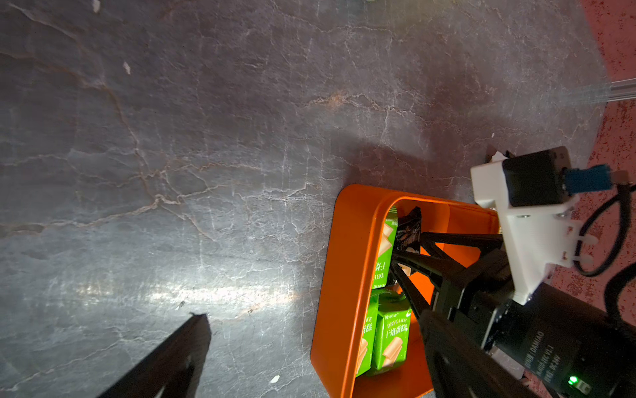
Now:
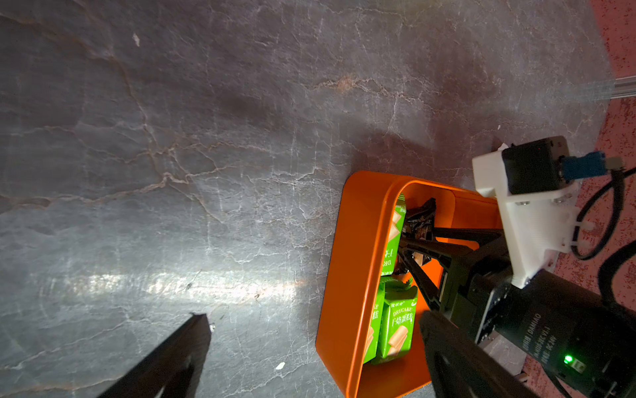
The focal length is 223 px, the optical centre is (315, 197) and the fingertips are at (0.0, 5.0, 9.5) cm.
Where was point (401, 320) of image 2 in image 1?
[395, 332]
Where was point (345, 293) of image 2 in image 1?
[338, 306]
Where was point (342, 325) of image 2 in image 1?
[335, 338]
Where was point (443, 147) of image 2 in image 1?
[436, 157]
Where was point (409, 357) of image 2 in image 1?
[405, 368]
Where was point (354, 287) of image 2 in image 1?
[347, 299]
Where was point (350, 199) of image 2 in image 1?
[342, 213]
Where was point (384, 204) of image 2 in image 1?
[374, 220]
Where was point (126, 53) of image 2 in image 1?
[117, 81]
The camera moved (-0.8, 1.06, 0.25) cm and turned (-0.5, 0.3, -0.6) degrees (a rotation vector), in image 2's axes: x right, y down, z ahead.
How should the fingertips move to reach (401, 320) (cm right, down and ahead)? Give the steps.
In image 1: (395, 332)
Lens distortion: small, but non-square pixels can throw off triangulation
Depth: about 23.2 cm
Right of the camera: about 8.9 cm
Down from the camera: about 12.0 cm
Offset = (right, down, depth) - fingertips = (8.9, 12.0, 23.2) - (0.0, 5.0, 9.5) = (8.9, 7.0, 13.7) cm
Between the fingers? no
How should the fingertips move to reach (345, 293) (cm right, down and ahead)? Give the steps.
In image 1: (338, 306)
Lens distortion: small, but non-square pixels can throw off triangulation
Depth: about 19.0 cm
Right of the camera: about 2.5 cm
Down from the camera: about 7.6 cm
Offset = (right, down, depth) - fingertips = (2.5, 7.6, 19.0) - (0.0, 5.0, 9.5) = (2.5, 2.6, 9.5) cm
Between the fingers? no
